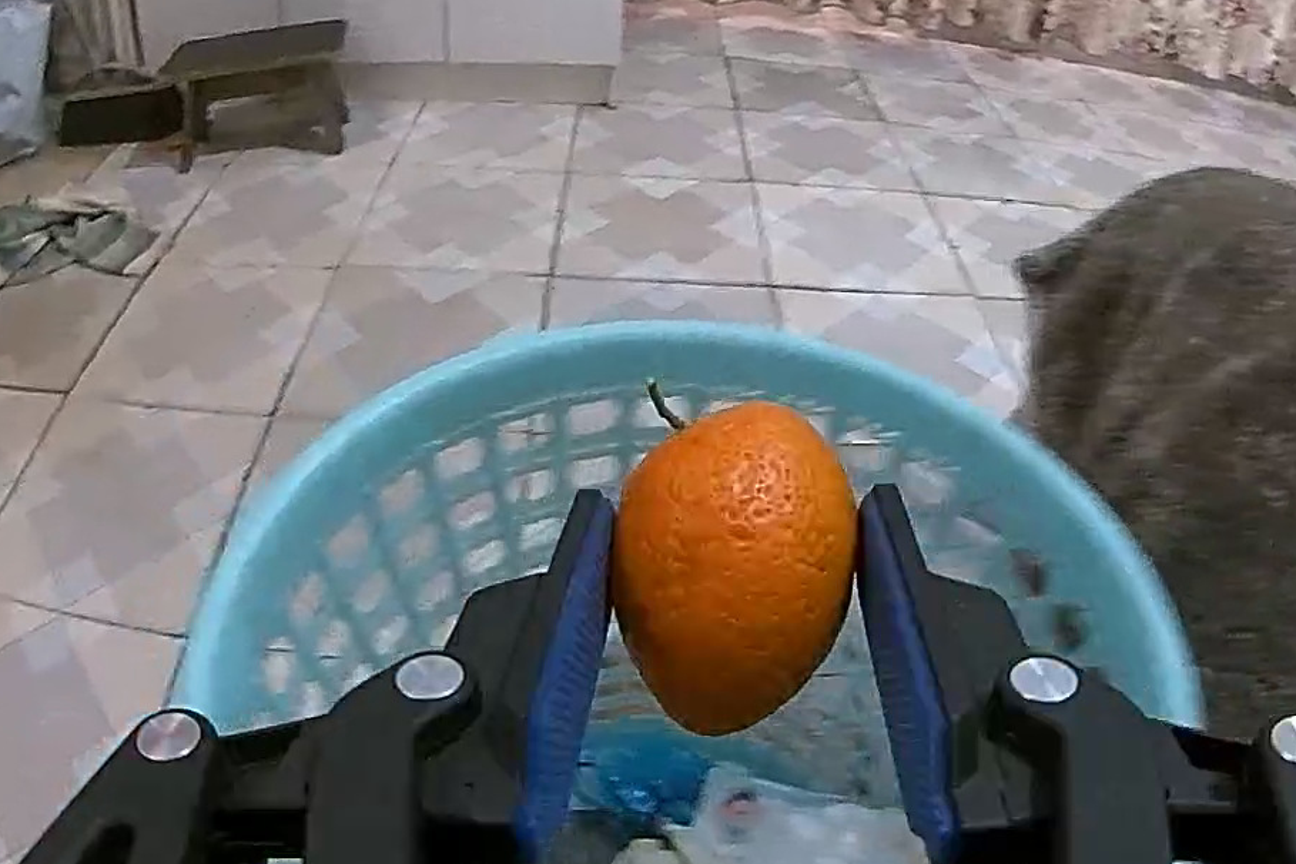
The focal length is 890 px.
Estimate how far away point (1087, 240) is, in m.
0.511
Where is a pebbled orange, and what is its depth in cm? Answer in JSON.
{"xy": [736, 533], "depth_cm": 10.7}
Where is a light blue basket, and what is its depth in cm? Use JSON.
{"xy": [444, 488], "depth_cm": 26.5}
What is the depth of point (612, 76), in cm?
162.9
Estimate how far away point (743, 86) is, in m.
1.812
